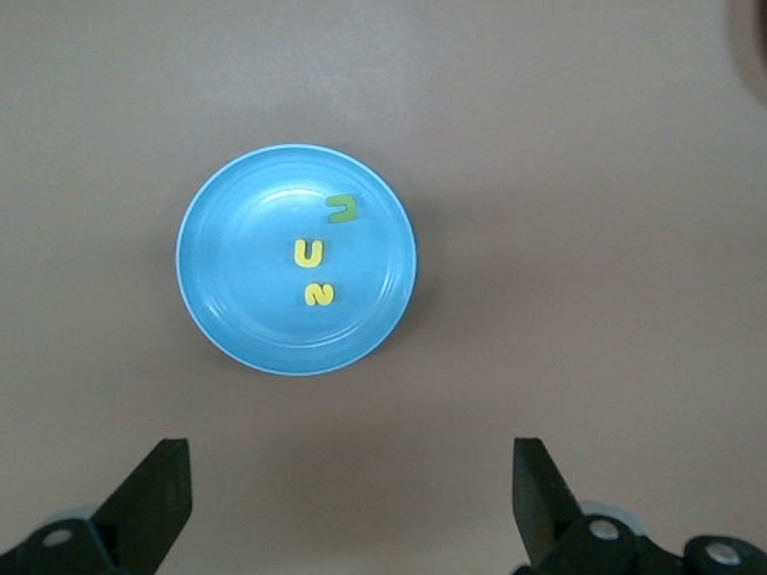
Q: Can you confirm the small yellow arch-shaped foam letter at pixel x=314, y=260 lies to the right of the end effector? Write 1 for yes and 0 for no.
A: 0
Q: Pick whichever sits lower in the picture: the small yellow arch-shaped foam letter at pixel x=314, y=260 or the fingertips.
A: The fingertips.
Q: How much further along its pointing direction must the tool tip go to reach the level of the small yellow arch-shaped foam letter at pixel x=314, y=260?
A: About 31.2 cm.
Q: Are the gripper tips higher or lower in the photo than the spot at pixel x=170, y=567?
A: Higher.
